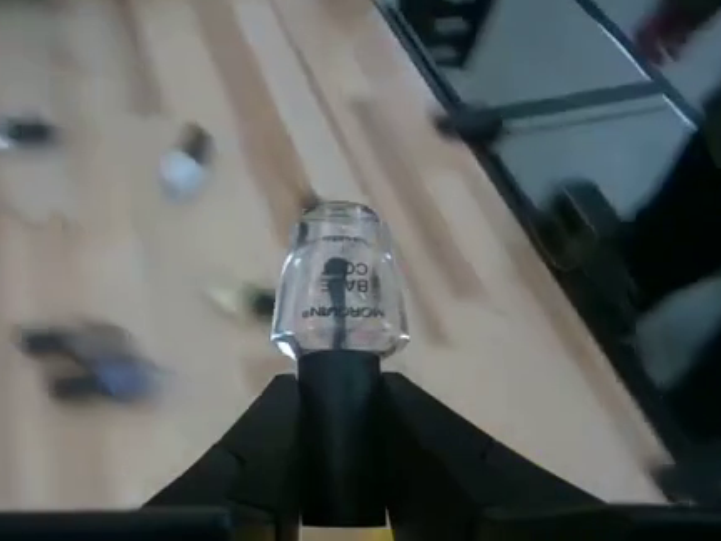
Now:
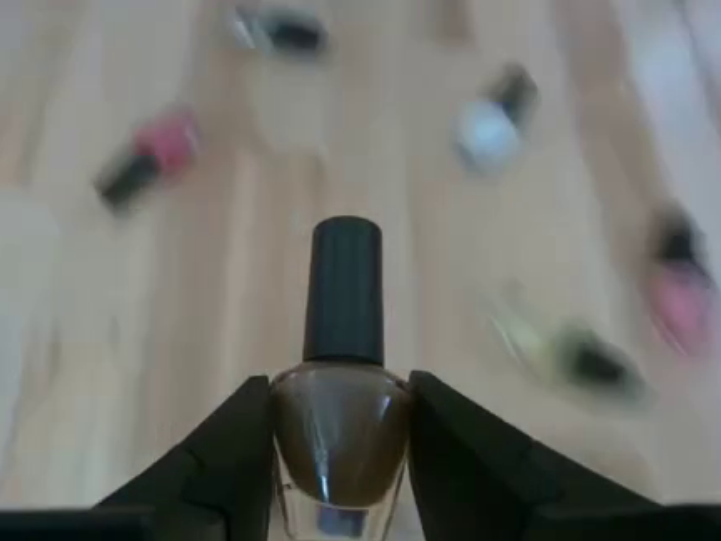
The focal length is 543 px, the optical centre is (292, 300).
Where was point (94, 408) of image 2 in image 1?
out of view
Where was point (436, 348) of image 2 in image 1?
[169, 323]
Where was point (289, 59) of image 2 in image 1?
[30, 152]
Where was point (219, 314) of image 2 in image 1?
[12, 344]
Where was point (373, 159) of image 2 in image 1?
[105, 208]
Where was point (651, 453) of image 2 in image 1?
hidden
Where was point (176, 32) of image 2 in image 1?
out of view
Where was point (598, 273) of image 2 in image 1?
[270, 244]
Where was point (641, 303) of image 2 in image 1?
hidden
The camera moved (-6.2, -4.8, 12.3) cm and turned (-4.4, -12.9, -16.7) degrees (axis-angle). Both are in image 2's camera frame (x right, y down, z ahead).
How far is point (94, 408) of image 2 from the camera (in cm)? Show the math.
Same point in image 1: out of view, so can't triangulate
Depth by eye ~ 23.9 cm
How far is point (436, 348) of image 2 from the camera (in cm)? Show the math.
Same point in image 1: (169, 323)
Lens distortion: small
Without the rotation = (169, 323) rotated by (4.4, 12.9, 16.7) degrees = (296, 264)
Shift in x = 296 - 436 = -140 px
Pixels from centre = 296 - 292 = 4 px
Depth = (focal length * move right - pixels from centre * move ahead) / shift = (543 * (-6.2) - 4 * 12.3) / (-140) = (-3366.6 - 49.2) / (-140) = -3415.8 / (-140) = 24.4 cm
